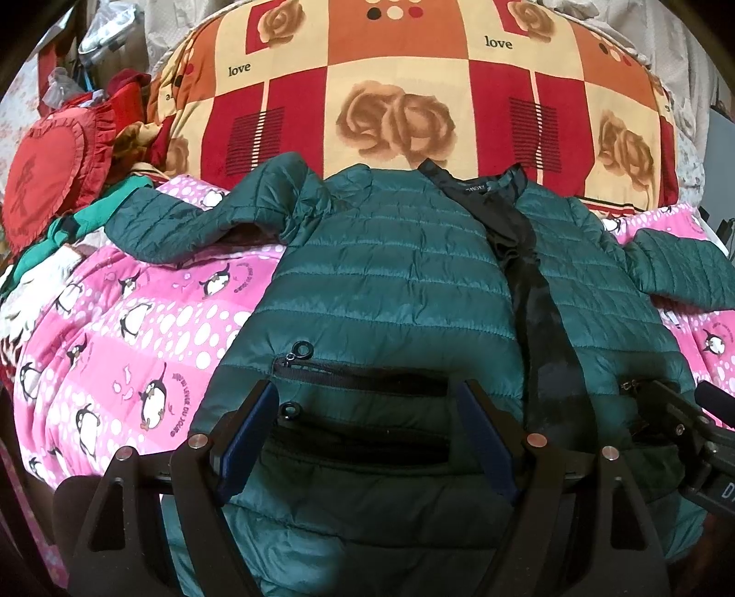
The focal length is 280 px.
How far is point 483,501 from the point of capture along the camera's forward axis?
0.112 meters

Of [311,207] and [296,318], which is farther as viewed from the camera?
[311,207]

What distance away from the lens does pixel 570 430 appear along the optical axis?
0.450ft

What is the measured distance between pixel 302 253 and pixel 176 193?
0.349 metres

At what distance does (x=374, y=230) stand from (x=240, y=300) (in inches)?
5.88

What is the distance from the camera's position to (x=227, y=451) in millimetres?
66

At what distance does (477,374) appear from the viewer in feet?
0.555

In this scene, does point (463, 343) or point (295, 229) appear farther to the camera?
point (295, 229)

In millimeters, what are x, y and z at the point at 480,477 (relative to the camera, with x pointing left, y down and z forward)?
(-60, 90, 123)

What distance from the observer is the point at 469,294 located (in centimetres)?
22.1

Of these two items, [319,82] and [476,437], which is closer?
[476,437]

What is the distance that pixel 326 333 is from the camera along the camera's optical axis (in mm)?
196

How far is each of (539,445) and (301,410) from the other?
0.131 meters

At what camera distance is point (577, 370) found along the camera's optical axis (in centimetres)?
16.5

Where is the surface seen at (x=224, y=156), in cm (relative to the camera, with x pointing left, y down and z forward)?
(28.2, -29.8, 44.7)

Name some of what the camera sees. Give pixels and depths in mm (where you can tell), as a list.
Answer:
- pink penguin-print blanket [138,321]: 235 mm
- red heart cushion [50,183]
- dark green quilted jacket [391,275]: 237 mm
- black placket [533,294]: 218 mm

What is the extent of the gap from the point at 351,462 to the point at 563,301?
0.738 ft

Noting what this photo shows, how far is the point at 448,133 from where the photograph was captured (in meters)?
0.397
